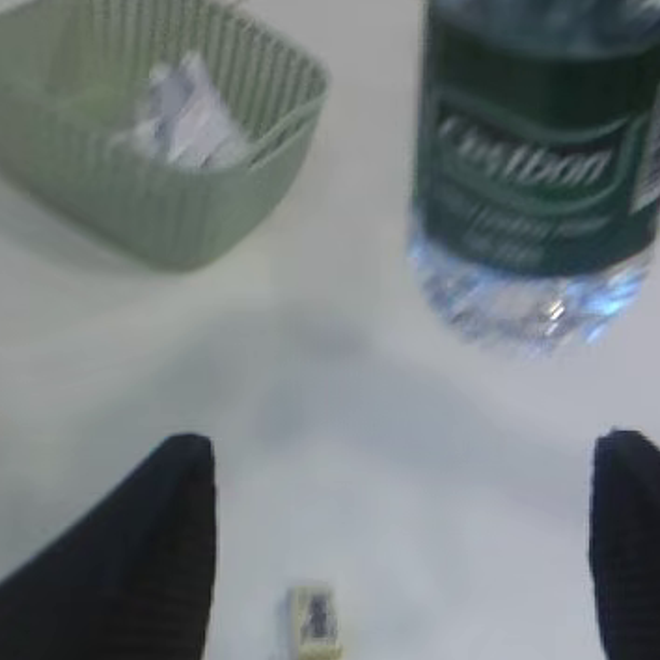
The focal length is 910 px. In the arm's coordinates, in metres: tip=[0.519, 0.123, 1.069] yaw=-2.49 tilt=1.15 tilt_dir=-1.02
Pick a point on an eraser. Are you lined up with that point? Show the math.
Eraser: pixel (316, 625)
Spot straight below the gripper: below the image
Offset right in the image ≈ 0.033 m
Offset up in the image ≈ 0.114 m
Image right, in the arm's axes = (cos(yaw), sin(yaw)) = (cos(-2.49), sin(-2.49)) = (-0.795, -0.606)
Image up, in the arm's axes = (-sin(yaw), cos(yaw)) = (0.606, -0.795)
Move = offset right × image right + offset up × image up = 0.033 × (-0.795, -0.606) + 0.114 × (0.606, -0.795) = (0.043, -0.111) m
New position = tip + move = (0.519, 0.123) + (0.043, -0.111) = (0.562, 0.012) m
Distance to move = √(0.043² + (-0.111)²) = 0.119 m
Lined up (within 0.02 m)? 0.119 ≥ 0.02, so no
